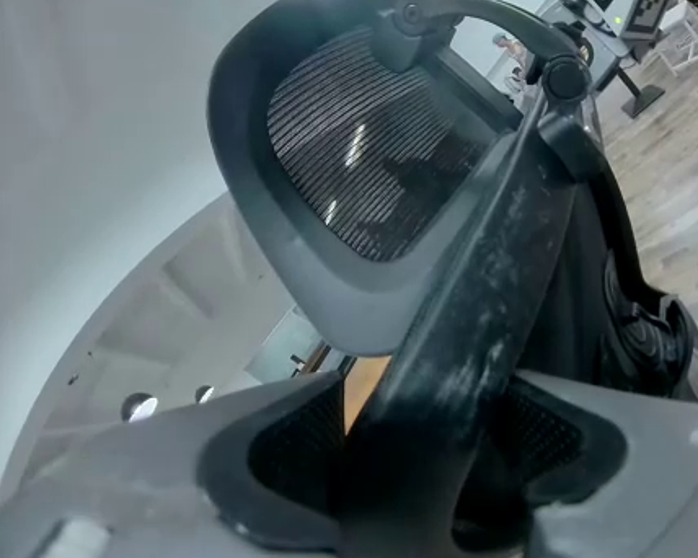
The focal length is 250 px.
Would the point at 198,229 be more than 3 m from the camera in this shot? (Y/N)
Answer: N
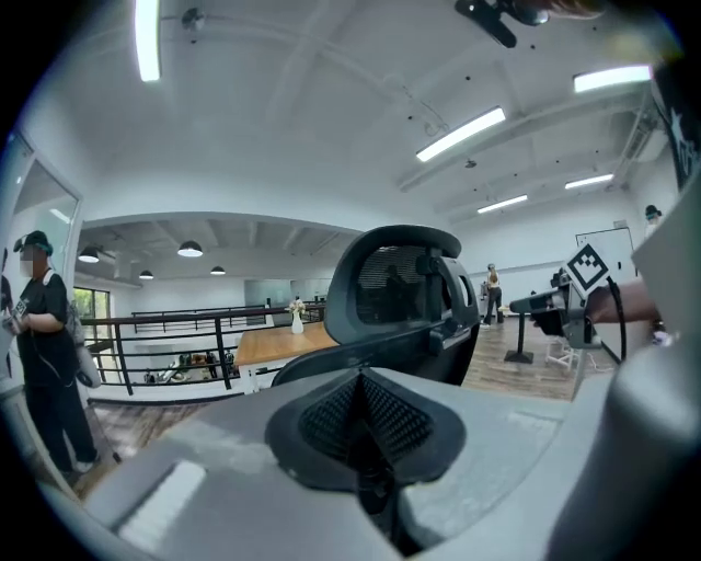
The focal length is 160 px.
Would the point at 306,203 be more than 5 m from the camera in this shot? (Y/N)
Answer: N
